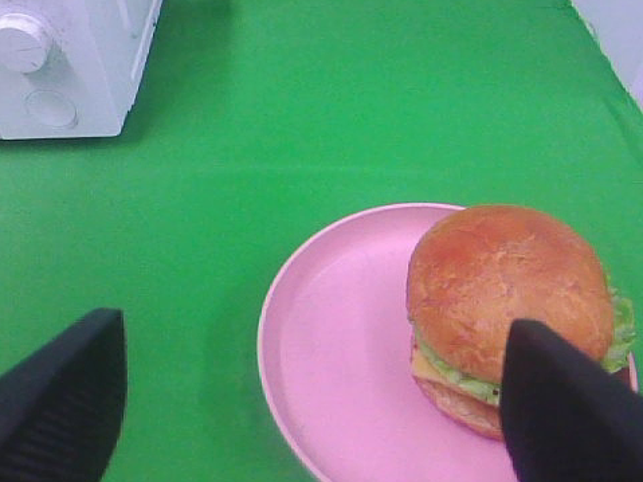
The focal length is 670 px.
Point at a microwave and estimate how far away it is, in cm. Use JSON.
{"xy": [26, 10], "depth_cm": 45.2}
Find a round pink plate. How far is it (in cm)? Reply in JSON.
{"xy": [328, 387], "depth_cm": 37.9}
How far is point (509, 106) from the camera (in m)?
0.58
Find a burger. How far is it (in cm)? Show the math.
Location: (502, 298)
Opposite edges: (411, 363), (598, 256)
Apparent size = √((598 − 411)² + (363 − 256)²) = 215 px
True size ≈ 11.2 cm
Depth = focal length × true size ÷ apparent size = 670 × 11.2 ÷ 215 = 34.9 cm
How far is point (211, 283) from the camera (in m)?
0.45
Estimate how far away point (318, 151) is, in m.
0.54
